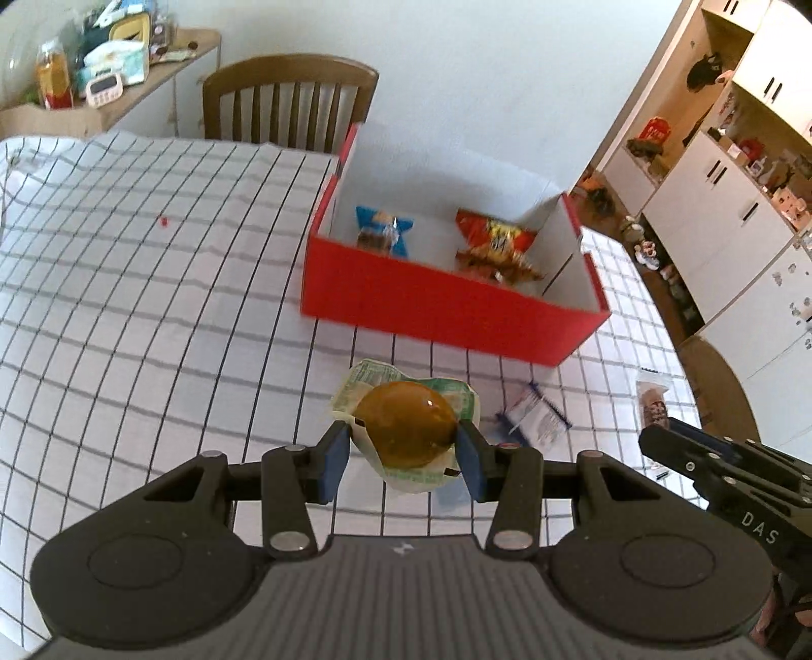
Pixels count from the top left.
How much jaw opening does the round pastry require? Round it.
about 3 centimetres
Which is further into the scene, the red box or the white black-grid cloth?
the red box
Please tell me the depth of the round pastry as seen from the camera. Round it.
about 14 centimetres
